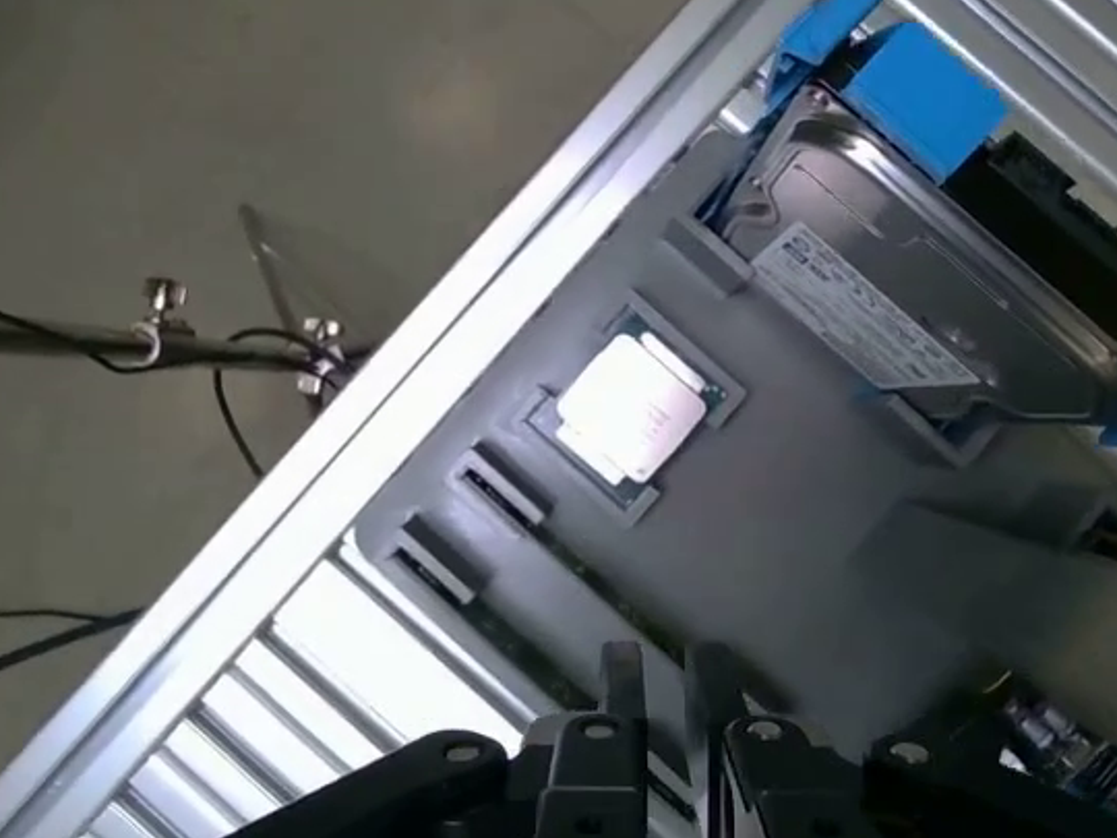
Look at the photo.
The silver processor — how wide is it in reality? Roughly is fine. 5 centimeters.
Of the grey parts tray and the hard drive, which lies nearer to the camera? The hard drive.
